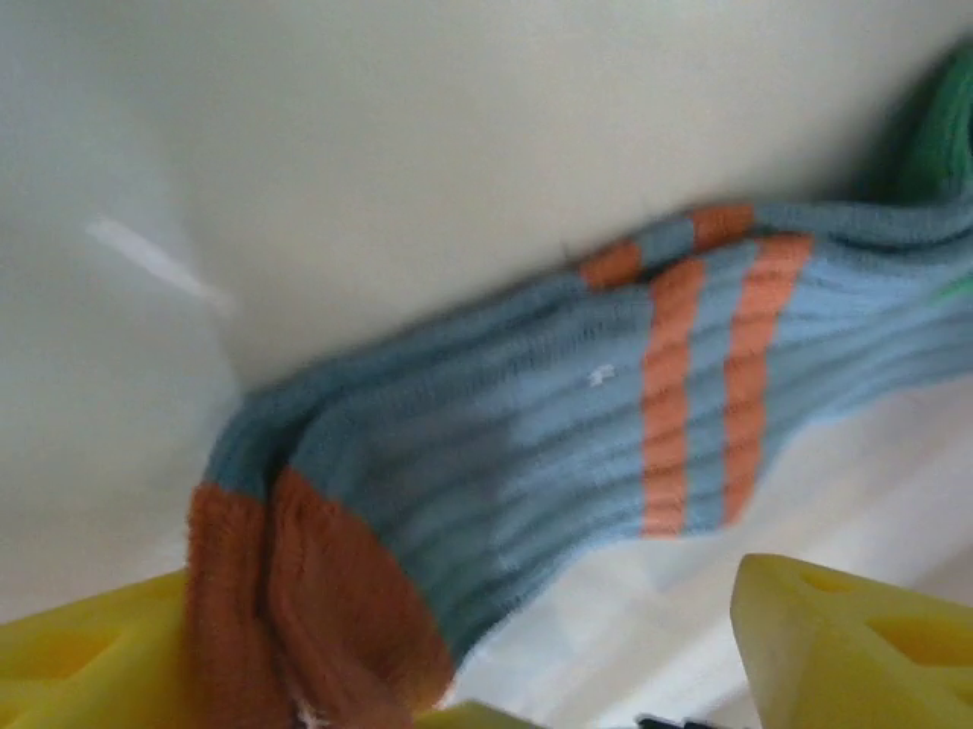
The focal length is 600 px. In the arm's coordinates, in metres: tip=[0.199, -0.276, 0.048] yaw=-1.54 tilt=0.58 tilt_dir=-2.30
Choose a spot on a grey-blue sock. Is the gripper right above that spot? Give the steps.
Grey-blue sock: at (576, 426)
Spot straight below the gripper: (445, 481)
Offset right in the picture ≈ 0.028 m
Offset up in the picture ≈ -0.002 m
Picture right, in the arm's axes = (cos(yaw), sin(yaw)) = (cos(-1.54), sin(-1.54)) = (0.031, -1.000)
Picture up, in the arm's axes = (-sin(yaw), cos(yaw)) = (1.000, 0.031)
Move = offset right · picture right + offset up · picture up = 0.028 · (0.031, -1.000) + (-0.002) · (1.000, 0.031) = (-0.001, -0.028) m
New position = tip + move = (0.199, -0.276) + (-0.001, -0.028) = (0.198, -0.304) m
Length of the move = √((-0.001)² + (-0.028)²) = 0.028 m
Lined up (within 0.02 m)? 0.028 ≥ 0.02, so no
